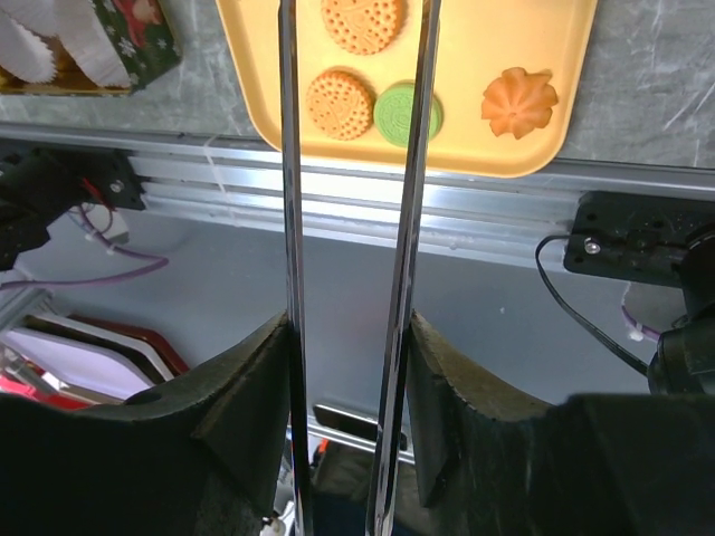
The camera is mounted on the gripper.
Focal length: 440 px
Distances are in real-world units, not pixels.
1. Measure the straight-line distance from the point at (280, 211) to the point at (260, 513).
33.3 cm
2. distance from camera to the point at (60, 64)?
34.1 cm
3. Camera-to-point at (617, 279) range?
33.0 cm
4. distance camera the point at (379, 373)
55.1 cm
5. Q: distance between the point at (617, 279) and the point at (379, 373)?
30.7 cm
